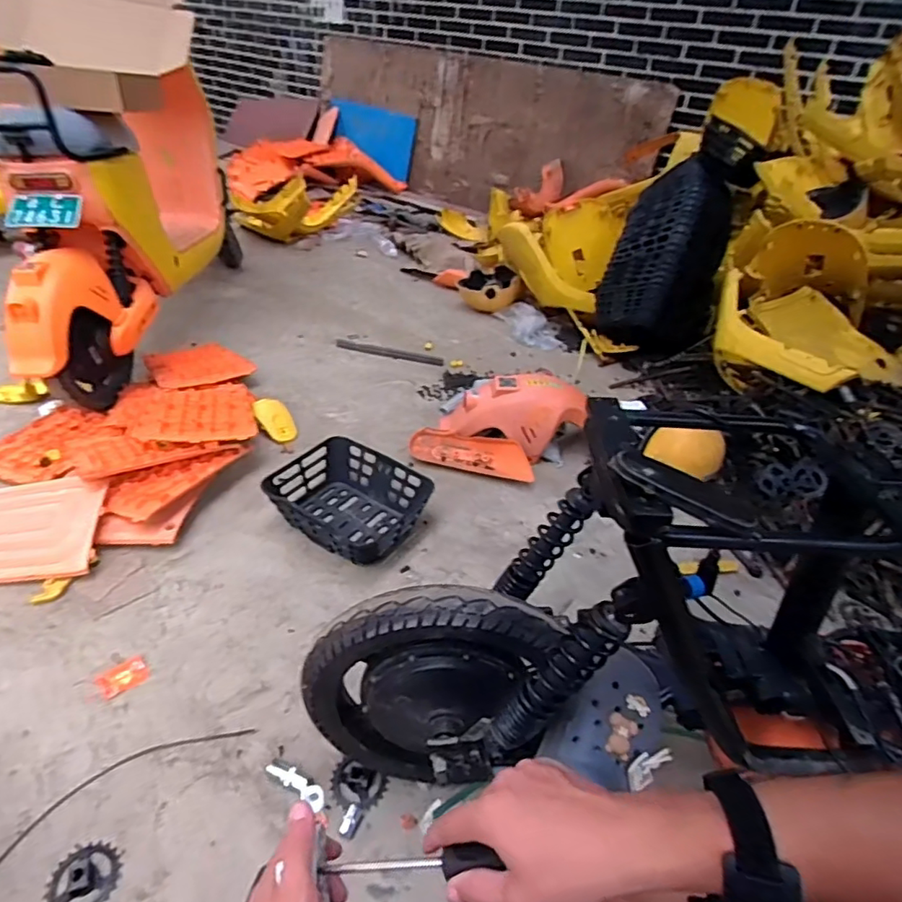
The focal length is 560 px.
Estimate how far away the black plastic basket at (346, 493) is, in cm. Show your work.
Opposite edges: (277, 469), (410, 535)
True size ≈ 34.4 cm
Size in the image = √((410 - 277)² + (535 - 469)²) = 148 px
Depth = focal length · true size / size in the image = 560 · 34.4 / 148 = 130.2 cm
